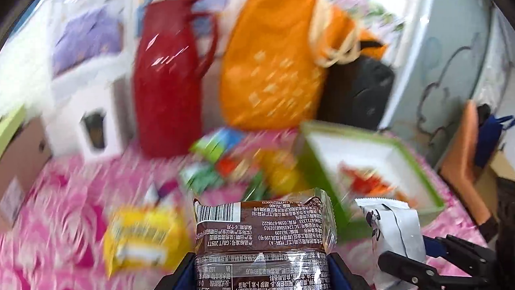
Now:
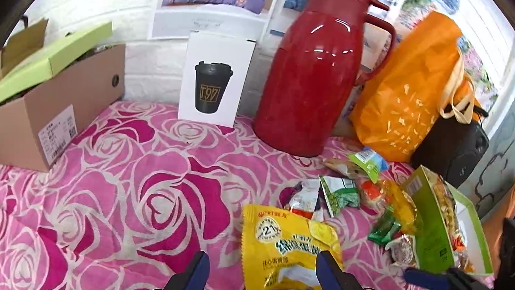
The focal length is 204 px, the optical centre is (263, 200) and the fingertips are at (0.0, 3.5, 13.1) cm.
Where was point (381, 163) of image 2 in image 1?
[227, 139]
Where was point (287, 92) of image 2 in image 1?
[147, 108]
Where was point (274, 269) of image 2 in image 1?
[114, 253]
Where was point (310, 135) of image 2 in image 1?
[177, 136]
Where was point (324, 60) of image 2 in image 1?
[164, 68]
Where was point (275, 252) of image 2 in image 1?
[115, 242]
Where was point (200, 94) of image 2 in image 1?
[93, 137]
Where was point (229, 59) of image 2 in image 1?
[101, 102]
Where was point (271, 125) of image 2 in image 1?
[148, 139]
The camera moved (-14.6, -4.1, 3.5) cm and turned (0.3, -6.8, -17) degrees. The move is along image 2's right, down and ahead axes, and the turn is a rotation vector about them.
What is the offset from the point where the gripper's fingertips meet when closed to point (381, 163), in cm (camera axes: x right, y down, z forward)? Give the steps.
In image 1: (227, 139)
Lens distortion: too large to triangulate
Estimated depth ~ 23.4 cm
Right of the camera ~ 15.6 cm
Down from the camera ~ -4.9 cm
Offset = (right, down, depth) - fingertips = (15.6, -4.9, 23.4) - (0.0, 3.5, 13.1) = (15.6, -8.4, 10.3) cm
Would closing now pinch that exact spot? no
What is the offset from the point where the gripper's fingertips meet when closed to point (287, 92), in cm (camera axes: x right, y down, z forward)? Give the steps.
In image 1: (147, 108)
Lens distortion: too large to triangulate
Estimated depth ~ 25.8 cm
Right of the camera ~ 3.4 cm
Down from the camera ~ -15.3 cm
Offset = (right, down, depth) - fingertips = (3.4, -15.3, 25.8) - (0.0, 3.5, 13.1) = (3.4, -18.8, 12.7) cm
Would closing now pinch that exact spot? no
